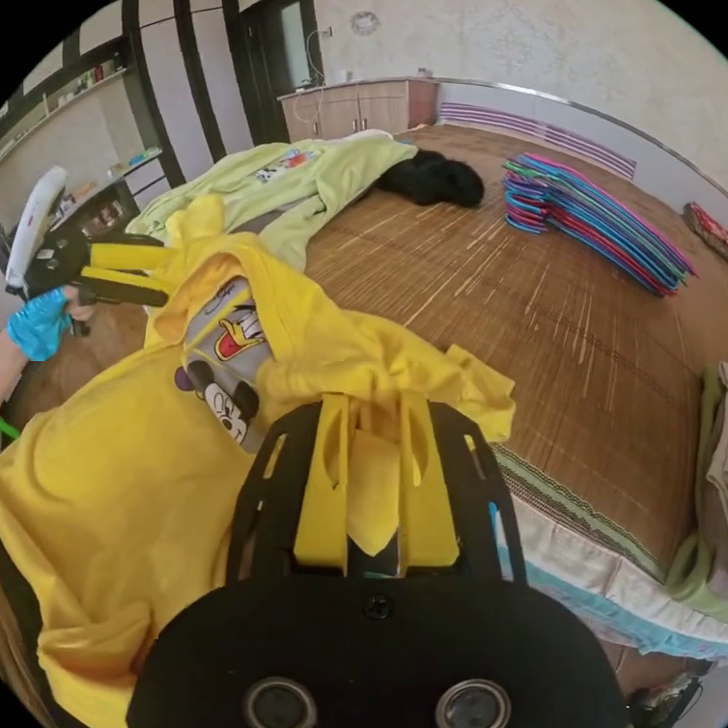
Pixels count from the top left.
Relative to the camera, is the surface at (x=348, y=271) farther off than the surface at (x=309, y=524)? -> Yes.
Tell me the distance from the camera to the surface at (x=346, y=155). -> 44.2 cm.
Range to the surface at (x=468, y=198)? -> 43.5 cm.
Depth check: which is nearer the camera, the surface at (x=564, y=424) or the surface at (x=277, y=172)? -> The surface at (x=564, y=424).
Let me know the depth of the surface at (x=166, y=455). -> 20.1 cm.
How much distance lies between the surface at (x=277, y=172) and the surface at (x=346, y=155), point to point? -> 24.7 cm.
